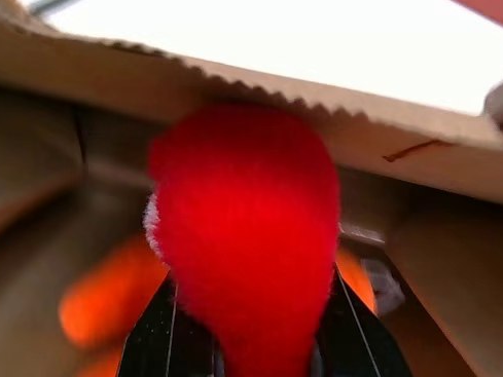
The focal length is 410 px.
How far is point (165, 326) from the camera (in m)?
0.064
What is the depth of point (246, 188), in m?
0.062
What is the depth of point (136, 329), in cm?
6.4
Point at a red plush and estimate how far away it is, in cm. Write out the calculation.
Pixel: (246, 233)
Edge pixels: (170, 276), (330, 289)
Size in the image = √((330 − 170)² + (289 − 276)²) = 161 px
Physical size ≈ 2.5 cm
Depth = focal length × physical size ÷ size in the image = 410 × 2.5 ÷ 161 = 6.4 cm
